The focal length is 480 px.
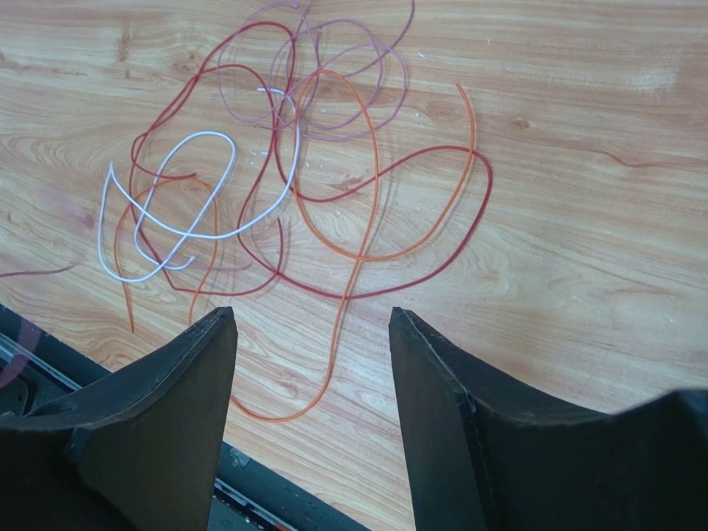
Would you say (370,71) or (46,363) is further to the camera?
(46,363)

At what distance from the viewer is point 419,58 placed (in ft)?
1.032

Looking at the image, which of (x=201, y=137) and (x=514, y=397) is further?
(x=201, y=137)

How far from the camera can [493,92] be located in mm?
294

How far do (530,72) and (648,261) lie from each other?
12.5 centimetres

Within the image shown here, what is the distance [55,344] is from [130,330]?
0.337 ft

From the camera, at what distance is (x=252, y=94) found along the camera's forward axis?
1.195 ft

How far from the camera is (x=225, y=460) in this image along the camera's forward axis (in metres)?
0.358

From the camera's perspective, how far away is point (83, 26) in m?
0.458

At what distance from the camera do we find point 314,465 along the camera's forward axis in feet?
1.024

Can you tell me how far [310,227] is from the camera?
1.080 ft

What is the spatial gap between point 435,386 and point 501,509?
0.092 ft

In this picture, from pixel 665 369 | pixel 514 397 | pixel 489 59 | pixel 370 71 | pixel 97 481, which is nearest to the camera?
pixel 97 481

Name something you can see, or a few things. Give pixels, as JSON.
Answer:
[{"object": "orange strand", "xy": [374, 206]}, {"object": "red strand", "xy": [448, 147]}]

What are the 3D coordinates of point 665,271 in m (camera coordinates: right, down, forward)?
(0.156, 0.003, 0.252)

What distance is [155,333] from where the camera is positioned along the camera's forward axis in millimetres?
378

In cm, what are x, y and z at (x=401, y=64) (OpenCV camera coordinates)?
(3.1, -13.4, 31.9)

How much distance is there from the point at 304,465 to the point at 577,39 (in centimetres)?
30.8
